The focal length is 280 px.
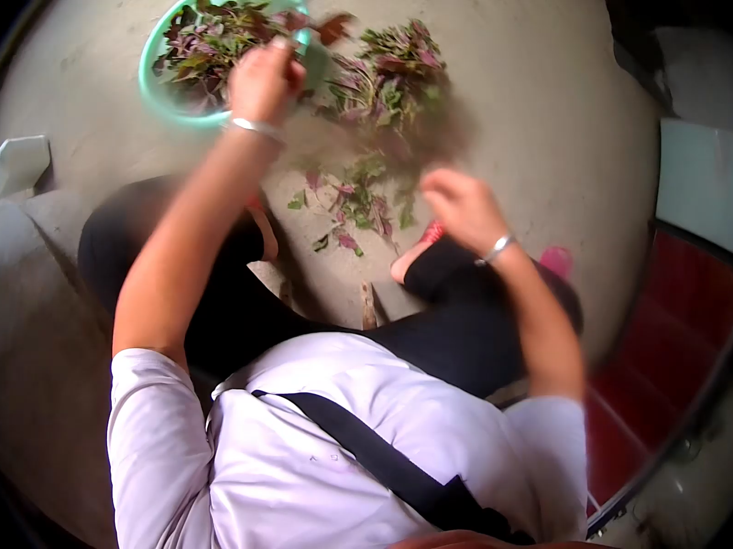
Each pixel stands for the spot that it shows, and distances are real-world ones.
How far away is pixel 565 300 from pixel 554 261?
17.4 cm

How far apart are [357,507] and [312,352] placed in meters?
0.191

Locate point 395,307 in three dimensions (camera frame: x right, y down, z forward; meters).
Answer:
(0.079, 0.088, 0.754)

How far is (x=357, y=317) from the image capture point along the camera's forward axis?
74.0 cm

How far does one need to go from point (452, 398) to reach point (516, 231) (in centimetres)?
69.4

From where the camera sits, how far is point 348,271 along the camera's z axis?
0.689 meters

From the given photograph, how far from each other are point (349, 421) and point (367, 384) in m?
0.046

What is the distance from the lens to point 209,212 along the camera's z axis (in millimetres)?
174

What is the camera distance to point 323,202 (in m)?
0.607

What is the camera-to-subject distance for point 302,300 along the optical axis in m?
0.695

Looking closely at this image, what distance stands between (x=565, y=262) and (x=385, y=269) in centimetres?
68.1

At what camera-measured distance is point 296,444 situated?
5.97 inches

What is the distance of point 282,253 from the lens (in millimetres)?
633

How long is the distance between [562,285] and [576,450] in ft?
2.869

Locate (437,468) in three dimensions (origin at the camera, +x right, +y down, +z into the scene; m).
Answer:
(0.050, 0.139, 0.161)

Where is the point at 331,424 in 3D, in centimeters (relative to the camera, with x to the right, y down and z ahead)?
(-2.6, 10.9, 18.3)

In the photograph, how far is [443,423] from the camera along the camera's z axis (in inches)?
7.48

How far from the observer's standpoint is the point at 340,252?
26.16 inches
